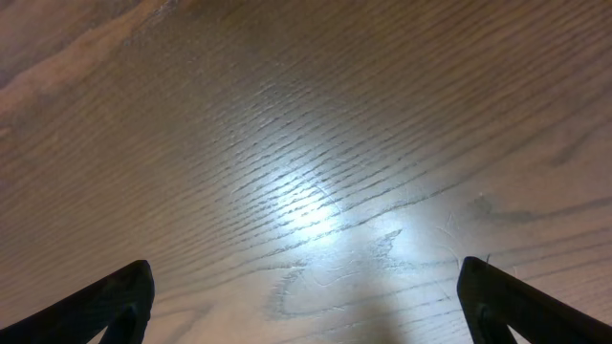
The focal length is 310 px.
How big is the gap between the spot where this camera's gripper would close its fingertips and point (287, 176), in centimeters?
10.8

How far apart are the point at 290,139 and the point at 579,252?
21.2cm

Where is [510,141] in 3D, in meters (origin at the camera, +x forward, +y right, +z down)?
(0.180, 0.121, -0.017)

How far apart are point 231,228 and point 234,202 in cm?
2.2

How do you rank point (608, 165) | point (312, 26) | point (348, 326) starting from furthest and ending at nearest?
1. point (348, 326)
2. point (608, 165)
3. point (312, 26)

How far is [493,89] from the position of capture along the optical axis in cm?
16.8

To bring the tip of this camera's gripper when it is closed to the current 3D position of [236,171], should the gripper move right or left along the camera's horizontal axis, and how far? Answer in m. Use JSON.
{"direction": "left", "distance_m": 0.042}

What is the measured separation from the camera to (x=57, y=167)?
203 millimetres

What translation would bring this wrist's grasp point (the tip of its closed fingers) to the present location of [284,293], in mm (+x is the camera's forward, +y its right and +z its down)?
(146, -14, 61)

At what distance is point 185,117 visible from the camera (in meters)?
0.184

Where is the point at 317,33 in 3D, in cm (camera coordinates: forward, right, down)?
(16.1, 0.8, -7.1)

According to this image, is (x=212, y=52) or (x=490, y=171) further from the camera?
(x=490, y=171)

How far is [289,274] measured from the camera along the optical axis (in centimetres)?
23.2

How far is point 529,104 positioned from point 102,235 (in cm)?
29.0

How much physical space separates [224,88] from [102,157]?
0.312 feet

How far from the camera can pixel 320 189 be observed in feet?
0.657

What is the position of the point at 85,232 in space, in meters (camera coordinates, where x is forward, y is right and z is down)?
(0.225, -0.159, 0.045)

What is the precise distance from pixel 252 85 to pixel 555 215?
8.18 inches

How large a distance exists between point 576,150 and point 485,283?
15.6 centimetres

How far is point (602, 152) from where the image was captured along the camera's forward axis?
180mm

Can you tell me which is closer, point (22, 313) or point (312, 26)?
point (312, 26)

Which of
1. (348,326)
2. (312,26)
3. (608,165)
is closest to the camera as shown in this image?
(312,26)

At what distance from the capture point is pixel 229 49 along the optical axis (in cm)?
16.7

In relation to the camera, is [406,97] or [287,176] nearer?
[406,97]

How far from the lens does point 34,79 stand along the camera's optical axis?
17.9cm

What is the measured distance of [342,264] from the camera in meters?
0.225

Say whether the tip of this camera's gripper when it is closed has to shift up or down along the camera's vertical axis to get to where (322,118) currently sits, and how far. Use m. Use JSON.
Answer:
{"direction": "up", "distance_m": 0.065}
